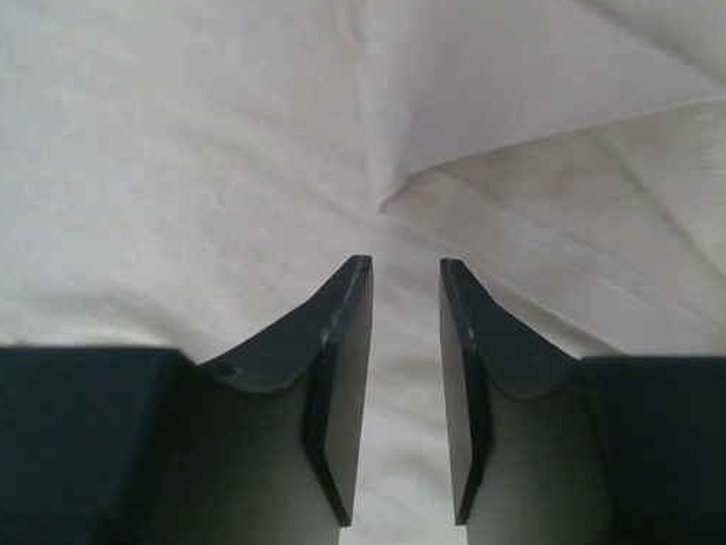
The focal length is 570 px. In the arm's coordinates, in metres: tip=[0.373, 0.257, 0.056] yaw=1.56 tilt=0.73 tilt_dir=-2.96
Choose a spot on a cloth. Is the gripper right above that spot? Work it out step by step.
Cloth: pixel (587, 73)
Spot straight below the gripper: (422, 242)
Offset right in the picture ≈ 0.047 m
Offset up in the picture ≈ 0.053 m
Picture right, in the arm's axes = (cos(yaw), sin(yaw)) = (cos(1.56), sin(1.56)) = (0.011, 1.000)
Picture up, in the arm's axes = (-sin(yaw), cos(yaw)) = (-1.000, 0.011)
Move = offset right × picture right + offset up × picture up = 0.047 × (0.011, 1.000) + 0.053 × (-1.000, 0.011) = (-0.052, 0.048) m
New position = tip + move = (0.373, 0.257) + (-0.052, 0.048) = (0.321, 0.305) m
Length of the move = √((-0.052)² + 0.048²) = 0.071 m
Lined up (within 0.02 m)? 0.071 ≥ 0.02, so no
